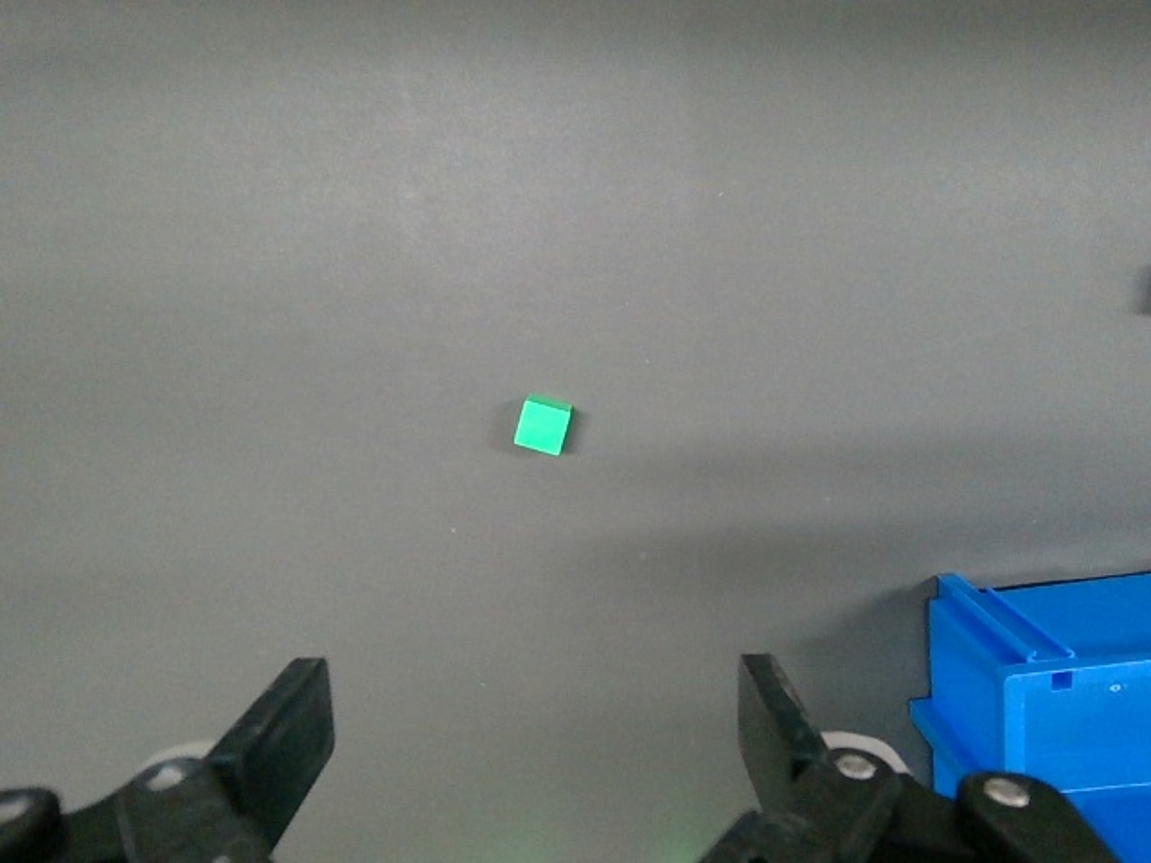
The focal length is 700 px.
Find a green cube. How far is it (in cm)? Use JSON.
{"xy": [545, 418], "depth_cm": 52.9}
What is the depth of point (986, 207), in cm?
51.7
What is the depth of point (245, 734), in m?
0.120
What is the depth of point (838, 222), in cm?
52.2
